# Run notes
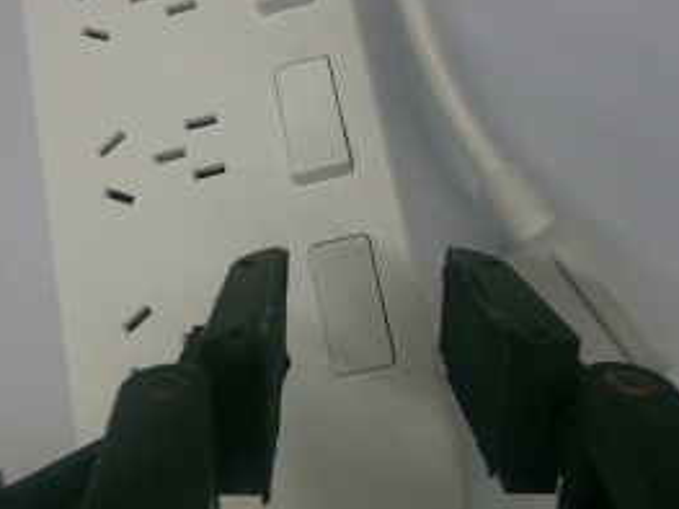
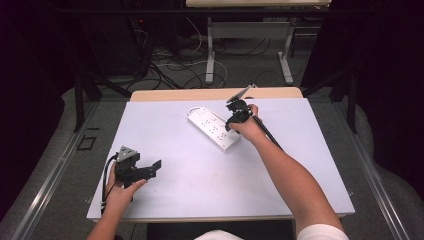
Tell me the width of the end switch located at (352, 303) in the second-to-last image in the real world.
I'd estimate 0.5 inches.
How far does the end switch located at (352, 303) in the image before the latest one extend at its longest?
1.2 inches.
